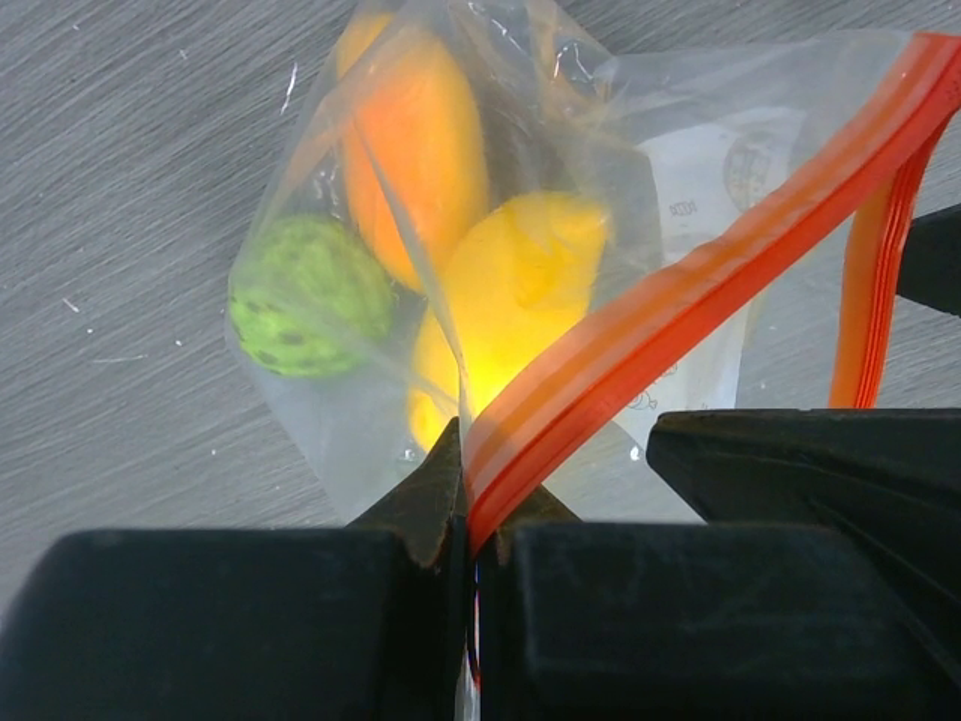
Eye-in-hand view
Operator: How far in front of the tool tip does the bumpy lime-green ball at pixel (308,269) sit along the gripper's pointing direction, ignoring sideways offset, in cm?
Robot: Around 15.6 cm.
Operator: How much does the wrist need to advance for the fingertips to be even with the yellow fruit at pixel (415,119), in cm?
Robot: Around 19.1 cm.
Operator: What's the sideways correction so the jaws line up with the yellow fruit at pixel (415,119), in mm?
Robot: Left by 30 mm.
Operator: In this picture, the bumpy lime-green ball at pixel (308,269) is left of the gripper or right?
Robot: Left.
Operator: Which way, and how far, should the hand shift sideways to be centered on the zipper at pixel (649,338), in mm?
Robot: Right by 28 mm.
